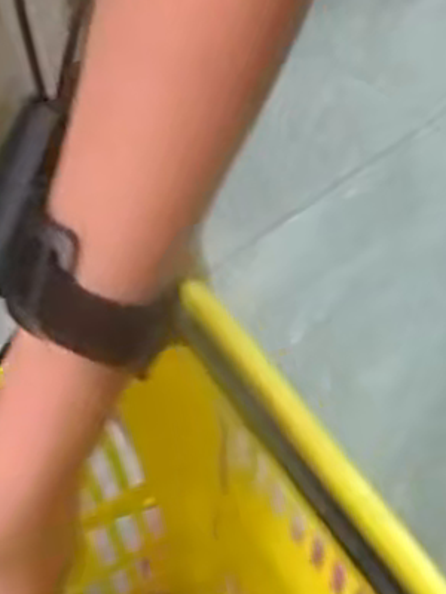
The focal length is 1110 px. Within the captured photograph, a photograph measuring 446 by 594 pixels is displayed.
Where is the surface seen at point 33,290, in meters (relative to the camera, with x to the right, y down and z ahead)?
(-0.059, -0.002, 0.343)

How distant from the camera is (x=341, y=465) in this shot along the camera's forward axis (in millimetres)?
450

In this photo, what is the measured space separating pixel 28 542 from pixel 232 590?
0.25 m

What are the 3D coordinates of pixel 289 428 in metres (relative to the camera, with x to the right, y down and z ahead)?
(0.028, 0.055, 0.464)

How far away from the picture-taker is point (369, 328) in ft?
4.05

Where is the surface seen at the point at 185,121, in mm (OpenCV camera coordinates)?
(-10, -46, 305)

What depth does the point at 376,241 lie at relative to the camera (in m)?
1.28

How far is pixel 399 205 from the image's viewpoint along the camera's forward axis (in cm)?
130.9

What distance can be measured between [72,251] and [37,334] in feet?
0.10

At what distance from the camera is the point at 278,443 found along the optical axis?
0.47m

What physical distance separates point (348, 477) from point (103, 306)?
0.509 ft

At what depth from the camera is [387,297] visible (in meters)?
1.25

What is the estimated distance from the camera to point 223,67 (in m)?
0.30

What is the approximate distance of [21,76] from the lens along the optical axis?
516 mm

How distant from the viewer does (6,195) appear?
384 millimetres
